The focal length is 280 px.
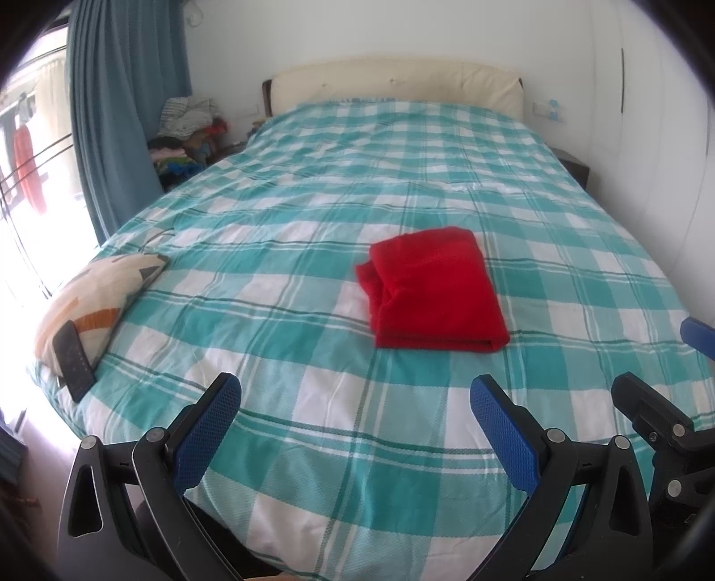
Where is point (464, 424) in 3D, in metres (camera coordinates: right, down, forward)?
(0.121, 0.139, 0.261)

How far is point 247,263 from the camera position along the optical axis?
1.681ft

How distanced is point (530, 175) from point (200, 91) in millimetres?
2480

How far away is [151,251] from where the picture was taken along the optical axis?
0.611m

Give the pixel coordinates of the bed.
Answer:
(313, 447)

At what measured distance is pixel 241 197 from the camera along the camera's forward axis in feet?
2.544

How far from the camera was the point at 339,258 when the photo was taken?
1.612ft

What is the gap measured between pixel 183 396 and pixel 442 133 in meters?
1.434

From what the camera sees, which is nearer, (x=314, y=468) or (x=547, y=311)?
(x=314, y=468)

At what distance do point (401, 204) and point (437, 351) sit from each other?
1.339 feet

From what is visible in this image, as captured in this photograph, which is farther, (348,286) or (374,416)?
(348,286)

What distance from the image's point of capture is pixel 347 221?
1.901 feet

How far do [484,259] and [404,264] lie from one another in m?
0.164

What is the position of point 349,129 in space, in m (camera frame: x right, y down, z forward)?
(-0.025, -0.880, 1.264)

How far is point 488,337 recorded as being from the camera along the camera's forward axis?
322 millimetres

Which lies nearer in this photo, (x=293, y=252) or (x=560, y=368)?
(x=560, y=368)

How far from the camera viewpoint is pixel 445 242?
0.461 m

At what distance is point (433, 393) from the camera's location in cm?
29.7
